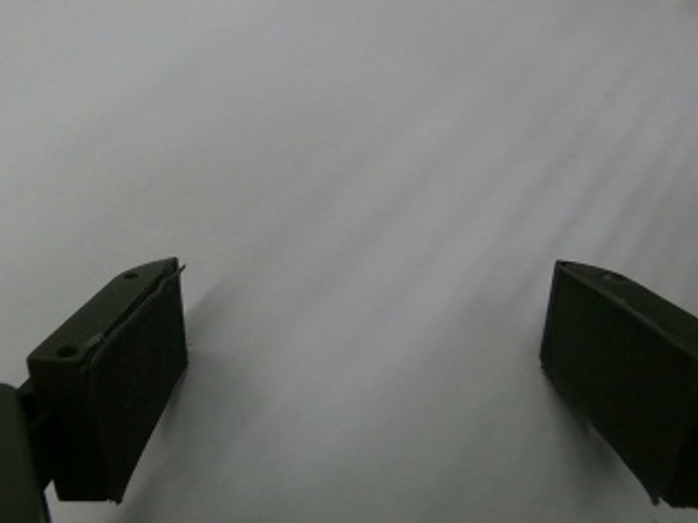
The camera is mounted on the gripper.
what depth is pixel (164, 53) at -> 14.3 cm
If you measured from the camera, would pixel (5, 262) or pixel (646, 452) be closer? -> Pixel (646, 452)
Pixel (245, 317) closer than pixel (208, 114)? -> Yes
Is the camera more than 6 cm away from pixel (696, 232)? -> Yes
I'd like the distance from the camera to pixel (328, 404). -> 9.9 cm
